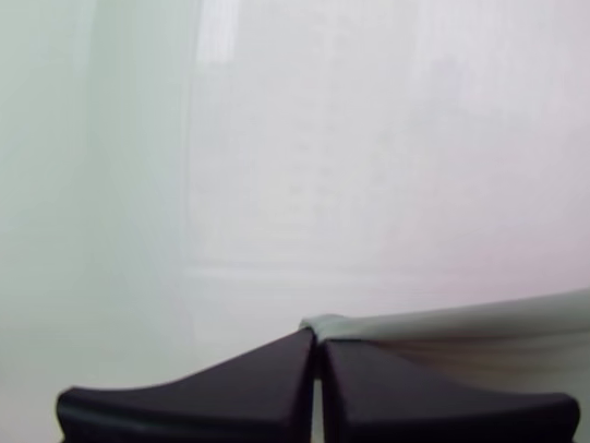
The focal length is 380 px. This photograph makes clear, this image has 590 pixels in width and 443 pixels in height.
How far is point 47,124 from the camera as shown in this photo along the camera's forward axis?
1.265 ft

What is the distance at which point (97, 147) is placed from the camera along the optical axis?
40.3cm

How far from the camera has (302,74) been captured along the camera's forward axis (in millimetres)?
398

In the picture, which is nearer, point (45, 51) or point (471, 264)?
point (45, 51)

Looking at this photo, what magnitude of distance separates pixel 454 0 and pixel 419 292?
398 mm

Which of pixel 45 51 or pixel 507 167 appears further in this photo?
pixel 507 167

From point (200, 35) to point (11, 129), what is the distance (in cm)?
27.8

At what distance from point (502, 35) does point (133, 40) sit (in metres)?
0.448

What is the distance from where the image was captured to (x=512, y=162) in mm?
452

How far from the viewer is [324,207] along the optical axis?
1.489 ft

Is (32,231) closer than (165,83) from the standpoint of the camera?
No

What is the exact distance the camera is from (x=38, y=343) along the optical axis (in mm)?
487

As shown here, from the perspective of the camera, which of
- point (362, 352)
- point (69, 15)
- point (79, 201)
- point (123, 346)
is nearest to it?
point (362, 352)

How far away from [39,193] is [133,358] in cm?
27.5

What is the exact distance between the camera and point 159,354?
0.506 metres

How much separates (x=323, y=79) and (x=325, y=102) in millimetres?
27

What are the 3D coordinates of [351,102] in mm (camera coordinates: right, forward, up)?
(63, 412, 137)

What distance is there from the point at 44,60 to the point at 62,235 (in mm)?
228

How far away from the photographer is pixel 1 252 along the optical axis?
17.08 inches

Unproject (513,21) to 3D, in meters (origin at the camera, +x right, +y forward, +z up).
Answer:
(0.278, 0.381, 0.267)

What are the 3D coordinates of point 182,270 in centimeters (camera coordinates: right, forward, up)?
(-14.4, 46.6, -6.1)

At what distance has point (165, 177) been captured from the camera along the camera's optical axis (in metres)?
0.424

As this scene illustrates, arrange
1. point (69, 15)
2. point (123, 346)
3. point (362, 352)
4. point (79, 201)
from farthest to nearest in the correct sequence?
point (123, 346) → point (79, 201) → point (69, 15) → point (362, 352)
